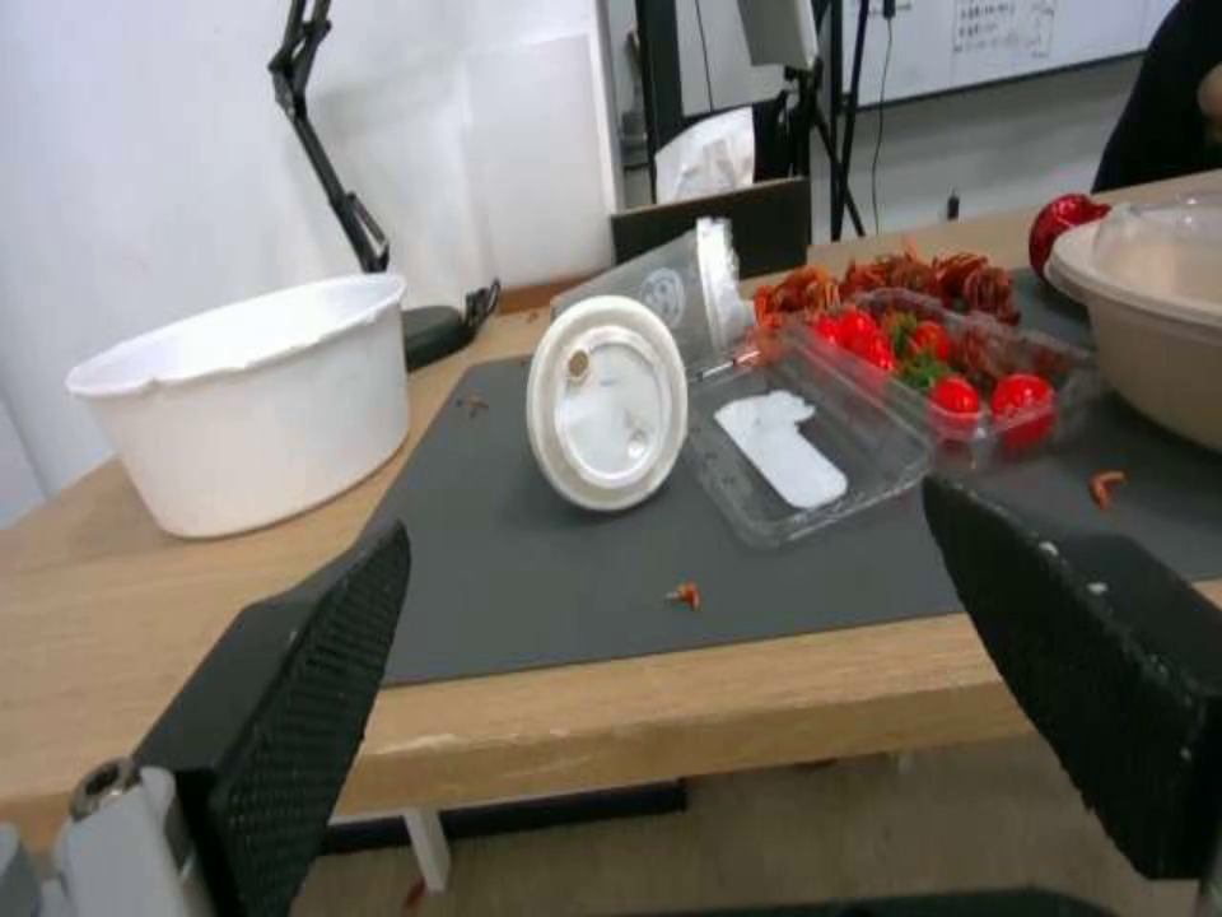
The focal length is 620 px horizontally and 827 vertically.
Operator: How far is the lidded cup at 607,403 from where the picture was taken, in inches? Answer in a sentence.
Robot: The camera is separated from the lidded cup at 607,403 by 13.1 in.
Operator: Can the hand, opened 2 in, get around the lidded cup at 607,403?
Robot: nope
